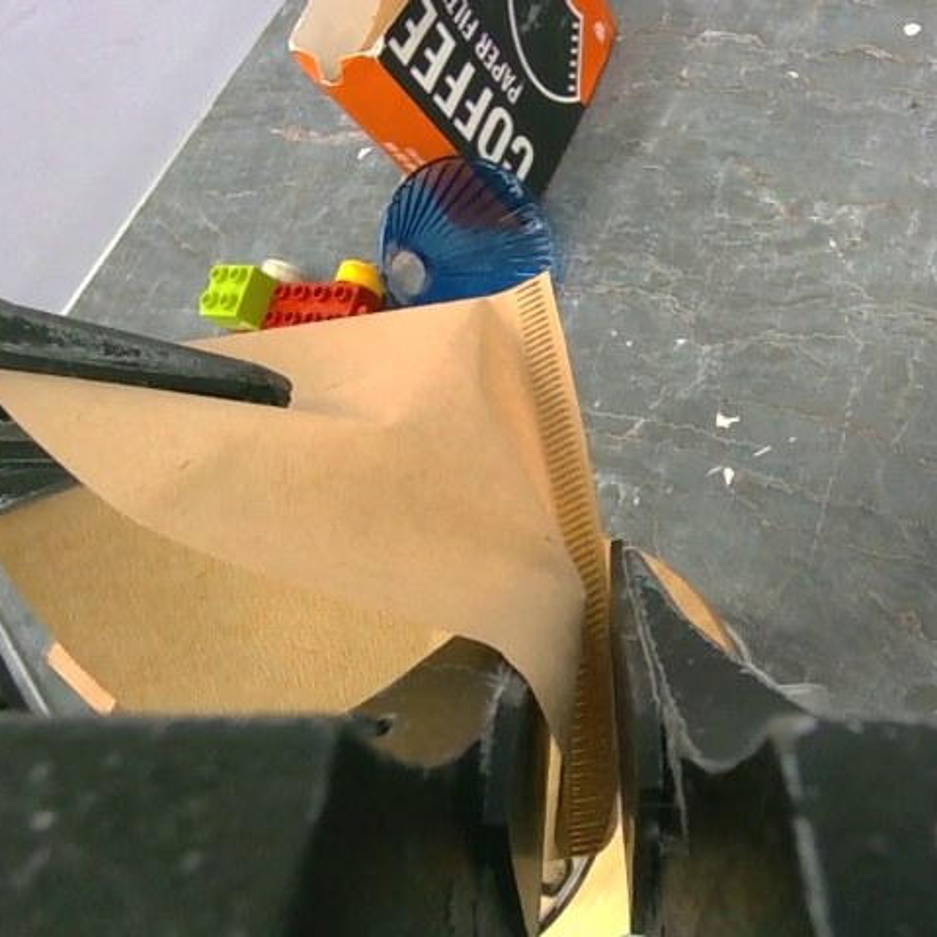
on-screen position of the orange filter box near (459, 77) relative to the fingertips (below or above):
above
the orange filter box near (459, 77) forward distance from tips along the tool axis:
29.3 cm
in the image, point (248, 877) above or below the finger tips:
below
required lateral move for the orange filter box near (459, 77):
left
